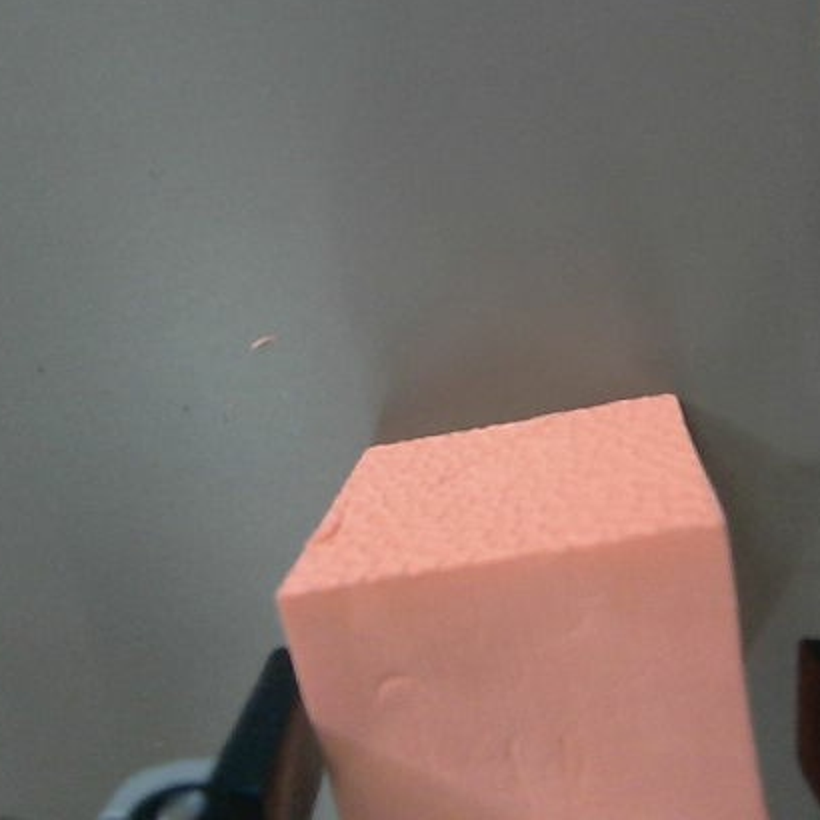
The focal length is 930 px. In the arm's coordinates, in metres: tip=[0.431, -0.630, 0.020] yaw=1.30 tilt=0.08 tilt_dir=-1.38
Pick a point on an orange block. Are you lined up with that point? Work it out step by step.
Orange block: at (533, 643)
Spot straight below the gripper: (555, 677)
Error right in the image ≈ -0.002 m
Error up in the image ≈ 0.025 m
Image right, in the arm's axes = (cos(yaw), sin(yaw)) = (cos(1.30), sin(1.30)) = (0.267, 0.964)
Image up, in the arm's axes = (-sin(yaw), cos(yaw)) = (-0.964, 0.267)
Move = error right × image right + error up × image up = -0.002 × (0.267, 0.964) + 0.025 × (-0.964, 0.267) = (-0.025, 0.005) m
New position = tip + move = (0.431, -0.630) + (-0.025, 0.005) = (0.406, -0.625) m
Length of the move = √((-0.025)² + 0.005²) = 0.025 m
Lined up (within 0.02 m)? 0.025 ≥ 0.02, so no
